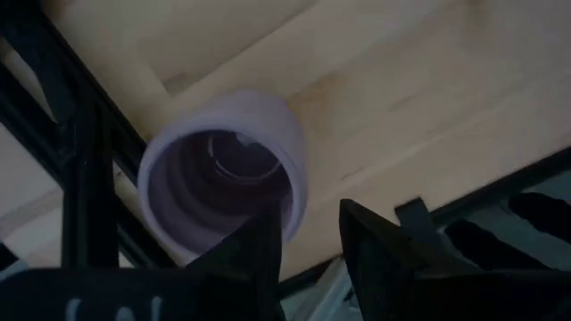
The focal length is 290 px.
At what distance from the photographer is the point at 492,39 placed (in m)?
0.21

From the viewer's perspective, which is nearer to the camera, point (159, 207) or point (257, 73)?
point (159, 207)

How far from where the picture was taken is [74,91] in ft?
0.66

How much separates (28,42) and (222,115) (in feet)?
0.55

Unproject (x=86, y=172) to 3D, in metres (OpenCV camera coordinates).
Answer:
(-0.124, 0.006, 0.176)

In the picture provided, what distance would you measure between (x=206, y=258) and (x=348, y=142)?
19.5 centimetres

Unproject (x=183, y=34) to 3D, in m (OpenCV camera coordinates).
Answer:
(-0.077, -0.095, 0.212)

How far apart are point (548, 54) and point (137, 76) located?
31.1cm

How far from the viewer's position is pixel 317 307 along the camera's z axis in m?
0.24

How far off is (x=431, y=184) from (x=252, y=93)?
0.566 ft

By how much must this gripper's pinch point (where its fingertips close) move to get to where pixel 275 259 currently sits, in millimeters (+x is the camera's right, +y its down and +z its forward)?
(-14, 11, -19)

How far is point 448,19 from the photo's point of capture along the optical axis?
207mm

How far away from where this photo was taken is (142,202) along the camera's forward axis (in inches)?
5.53

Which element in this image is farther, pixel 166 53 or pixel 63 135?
pixel 166 53

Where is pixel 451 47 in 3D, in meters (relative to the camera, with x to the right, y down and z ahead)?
(0.122, -0.086, 0.213)

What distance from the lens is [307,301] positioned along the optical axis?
249 millimetres

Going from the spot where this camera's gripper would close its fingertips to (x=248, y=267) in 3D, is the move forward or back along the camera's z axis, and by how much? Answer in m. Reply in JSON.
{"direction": "back", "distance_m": 0.051}

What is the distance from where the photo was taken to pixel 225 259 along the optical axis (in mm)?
61

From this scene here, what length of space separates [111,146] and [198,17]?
4.67 inches

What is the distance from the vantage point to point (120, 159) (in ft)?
0.75

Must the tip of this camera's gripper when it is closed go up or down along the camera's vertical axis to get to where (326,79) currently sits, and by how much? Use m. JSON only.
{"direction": "up", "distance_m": 0.084}

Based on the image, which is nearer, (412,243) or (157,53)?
(412,243)

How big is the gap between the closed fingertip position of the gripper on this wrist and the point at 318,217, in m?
0.16

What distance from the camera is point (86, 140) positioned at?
0.19 meters

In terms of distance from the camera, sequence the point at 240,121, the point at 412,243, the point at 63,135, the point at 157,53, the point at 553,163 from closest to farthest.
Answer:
the point at 412,243 < the point at 240,121 < the point at 63,135 < the point at 157,53 < the point at 553,163

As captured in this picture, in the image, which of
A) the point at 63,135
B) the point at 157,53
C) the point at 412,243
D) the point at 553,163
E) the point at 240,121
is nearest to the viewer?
the point at 412,243

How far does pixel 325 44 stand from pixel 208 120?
0.420ft
